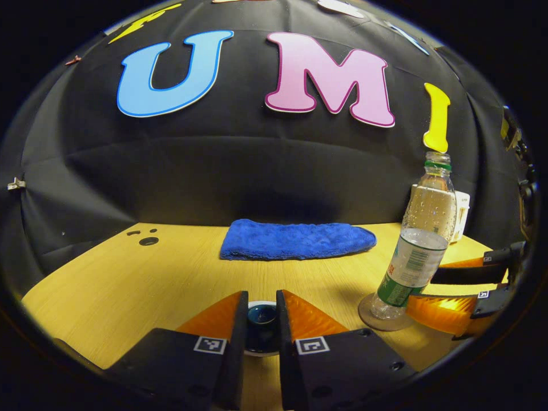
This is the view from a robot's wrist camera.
Looking at this photo, what's the depth of the folded blue towel at pixel x=295, y=240? Round it.
=> 15 inches
closest to cam between the surface at x=231, y=250 and the wooden table at pixel x=121, y=286?
=> the wooden table at pixel x=121, y=286
What's the distance to the surface at x=342, y=240 from the camera position? Round it.
=> 15 inches
Pick the nearer of the dark blue lid at pixel x=261, y=315 and the surface at x=234, y=174.
=> the dark blue lid at pixel x=261, y=315
